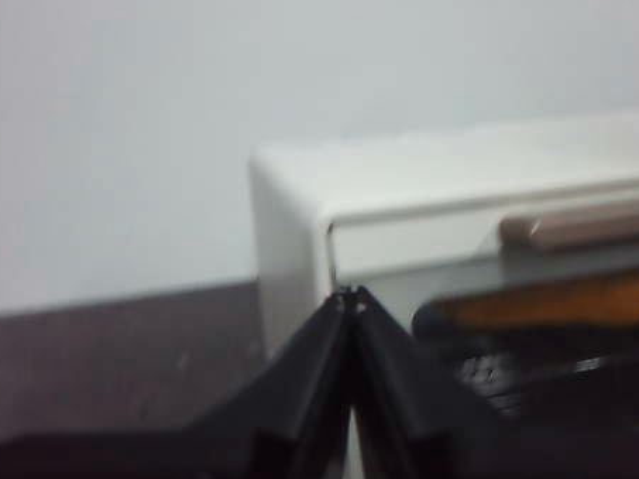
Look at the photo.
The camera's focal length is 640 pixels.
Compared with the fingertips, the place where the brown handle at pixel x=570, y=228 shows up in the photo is higher.
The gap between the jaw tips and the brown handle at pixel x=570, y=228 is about 18 cm.
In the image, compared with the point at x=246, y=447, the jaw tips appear higher.
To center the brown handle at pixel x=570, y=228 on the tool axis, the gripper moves 9 cm right and 5 cm down.
